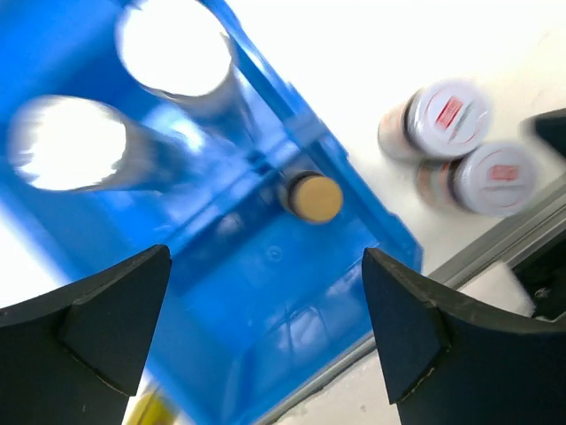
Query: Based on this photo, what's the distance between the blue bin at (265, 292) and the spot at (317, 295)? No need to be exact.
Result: 6 centimetres
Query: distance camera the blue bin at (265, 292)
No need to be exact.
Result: 38 centimetres
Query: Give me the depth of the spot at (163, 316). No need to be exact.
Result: 32 centimetres
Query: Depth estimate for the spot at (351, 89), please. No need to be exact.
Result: 38 centimetres
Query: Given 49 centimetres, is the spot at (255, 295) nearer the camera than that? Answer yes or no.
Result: Yes
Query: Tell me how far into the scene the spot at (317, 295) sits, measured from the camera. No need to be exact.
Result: 38 centimetres
